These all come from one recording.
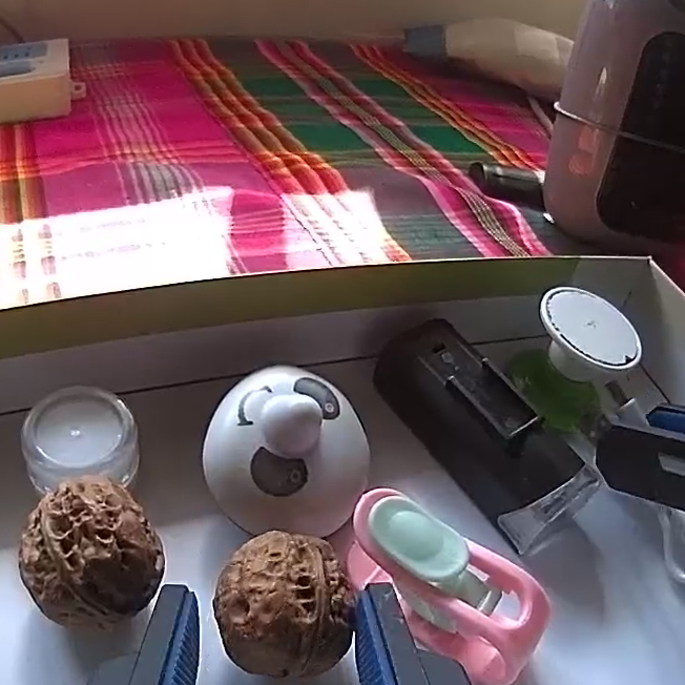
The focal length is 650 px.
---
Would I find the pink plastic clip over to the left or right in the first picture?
Right
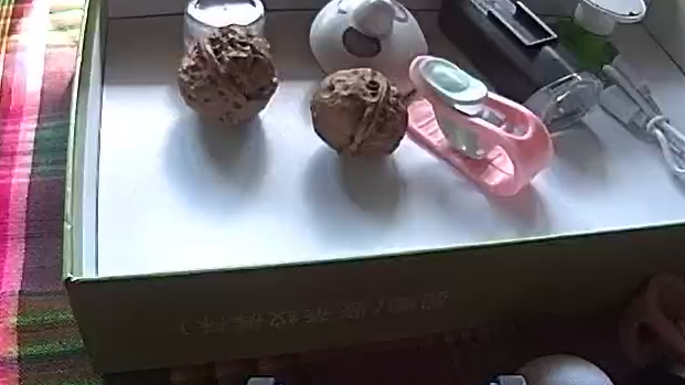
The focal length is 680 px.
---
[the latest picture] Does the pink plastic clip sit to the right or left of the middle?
Right
